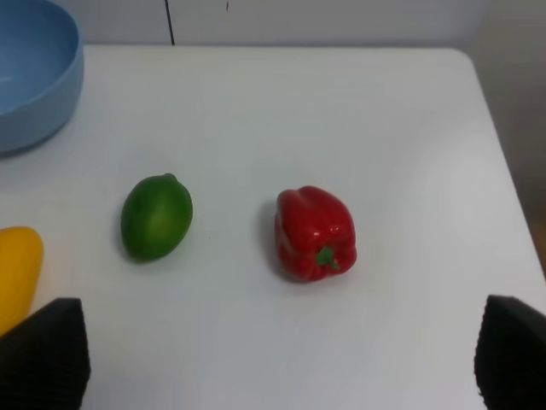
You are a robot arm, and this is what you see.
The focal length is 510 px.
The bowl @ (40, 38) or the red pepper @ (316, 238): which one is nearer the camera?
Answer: The red pepper.
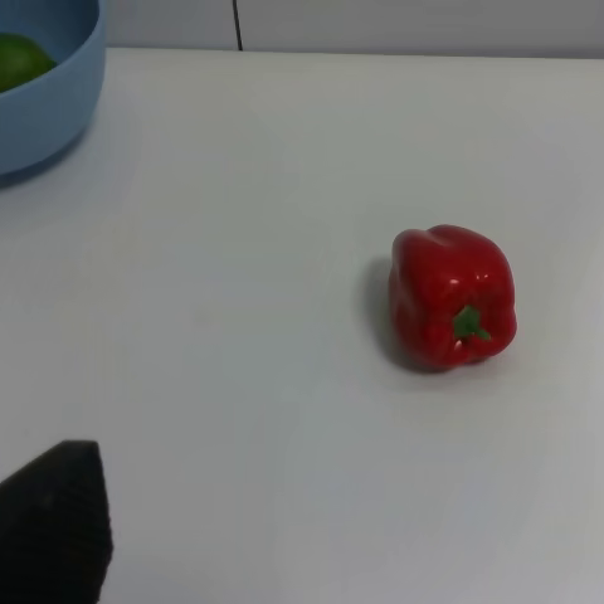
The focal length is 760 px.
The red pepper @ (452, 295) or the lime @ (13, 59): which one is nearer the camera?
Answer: The red pepper.
